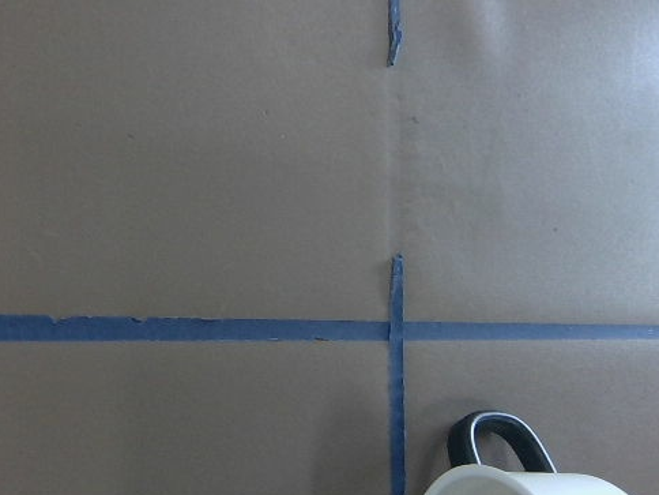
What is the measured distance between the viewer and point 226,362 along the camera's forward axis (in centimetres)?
27.8

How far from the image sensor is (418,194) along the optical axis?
0.351m

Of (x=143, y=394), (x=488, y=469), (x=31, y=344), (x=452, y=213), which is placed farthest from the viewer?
(x=452, y=213)

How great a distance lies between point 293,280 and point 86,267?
9.5 centimetres

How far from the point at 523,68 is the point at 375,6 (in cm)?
12.3

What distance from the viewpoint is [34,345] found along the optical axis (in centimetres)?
23.6

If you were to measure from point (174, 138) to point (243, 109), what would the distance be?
0.038 metres

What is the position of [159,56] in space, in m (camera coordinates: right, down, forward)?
(-0.075, -0.085, 0.276)

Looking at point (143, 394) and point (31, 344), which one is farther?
point (143, 394)

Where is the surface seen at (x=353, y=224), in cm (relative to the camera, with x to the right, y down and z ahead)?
(1.2, -1.2, 32.4)

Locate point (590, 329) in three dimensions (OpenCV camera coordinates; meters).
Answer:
(0.171, 0.053, 0.420)

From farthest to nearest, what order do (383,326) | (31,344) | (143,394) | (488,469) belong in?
(383,326), (488,469), (143,394), (31,344)

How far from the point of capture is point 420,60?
0.364m

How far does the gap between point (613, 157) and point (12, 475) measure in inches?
16.55

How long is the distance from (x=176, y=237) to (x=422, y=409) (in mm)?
158

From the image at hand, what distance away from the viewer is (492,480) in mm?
314

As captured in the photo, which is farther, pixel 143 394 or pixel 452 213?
pixel 452 213

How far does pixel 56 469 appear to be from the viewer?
236 millimetres

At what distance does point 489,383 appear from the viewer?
36.4 centimetres

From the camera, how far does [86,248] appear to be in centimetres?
25.0

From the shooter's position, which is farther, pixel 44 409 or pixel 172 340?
pixel 172 340

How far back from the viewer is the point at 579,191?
0.432 m

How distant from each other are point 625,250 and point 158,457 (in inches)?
13.83
